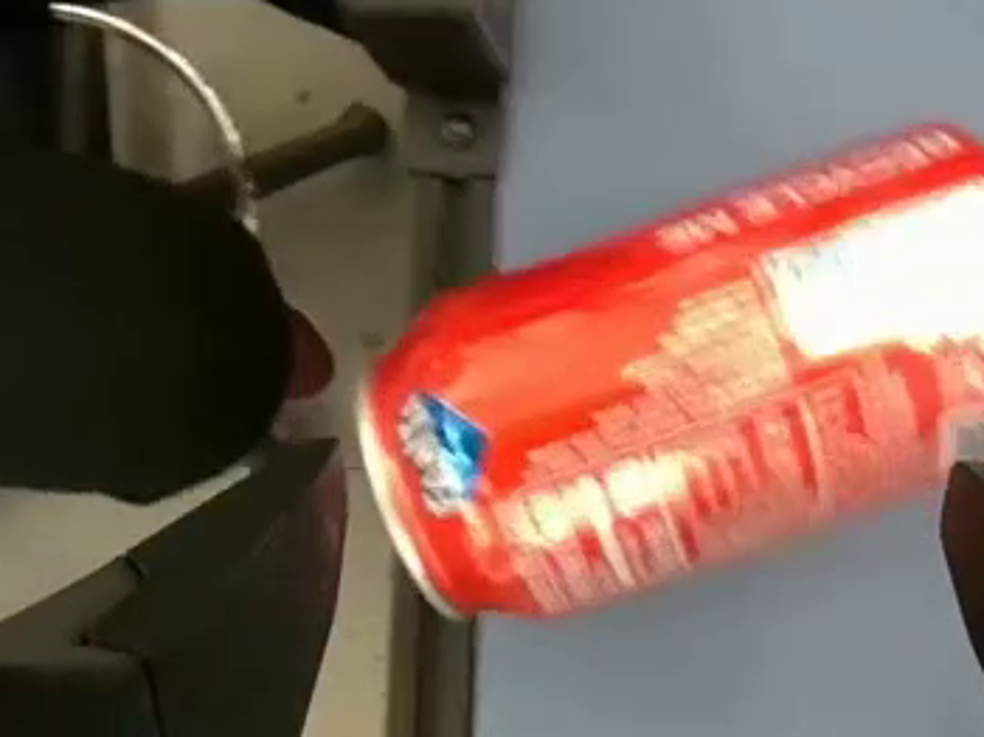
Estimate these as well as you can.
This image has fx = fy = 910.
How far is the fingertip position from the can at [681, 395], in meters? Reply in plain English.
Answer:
About 0.035 metres.
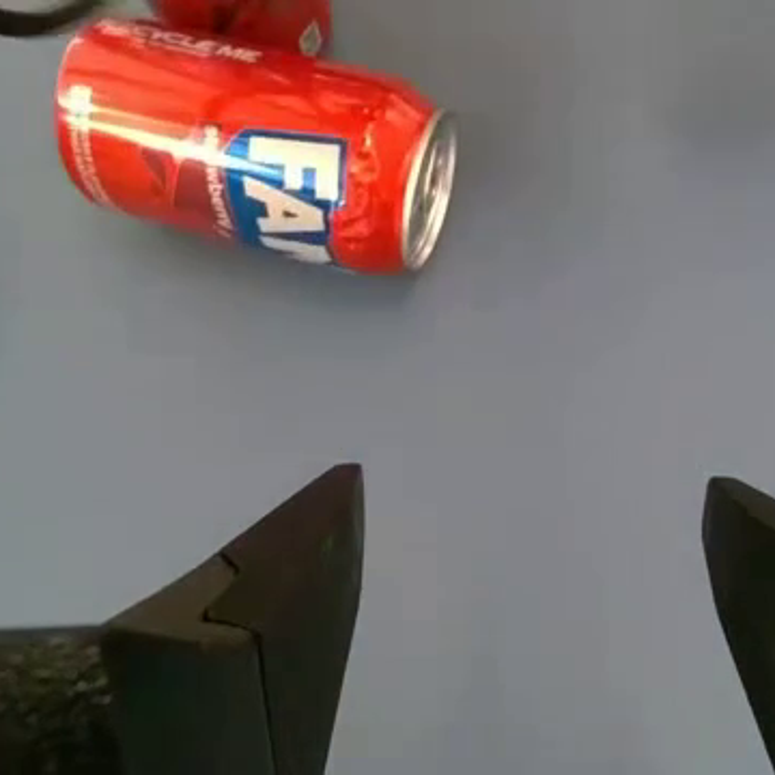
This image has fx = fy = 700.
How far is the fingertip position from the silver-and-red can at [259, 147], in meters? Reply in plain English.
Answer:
About 0.152 metres.
